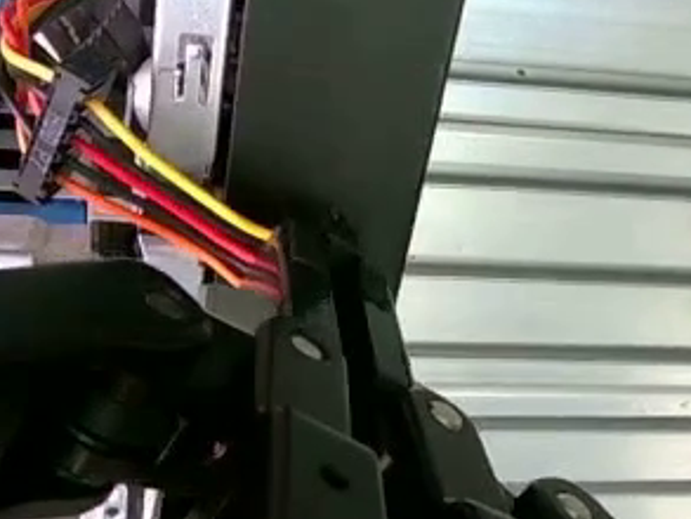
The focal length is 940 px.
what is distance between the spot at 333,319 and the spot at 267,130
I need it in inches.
1.5 in.
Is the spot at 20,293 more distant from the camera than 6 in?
No.
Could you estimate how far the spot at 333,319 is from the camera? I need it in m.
0.134 m.
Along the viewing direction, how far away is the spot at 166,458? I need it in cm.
11.0 cm.
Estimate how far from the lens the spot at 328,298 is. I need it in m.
0.139 m.
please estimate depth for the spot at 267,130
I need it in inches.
6.2 in.
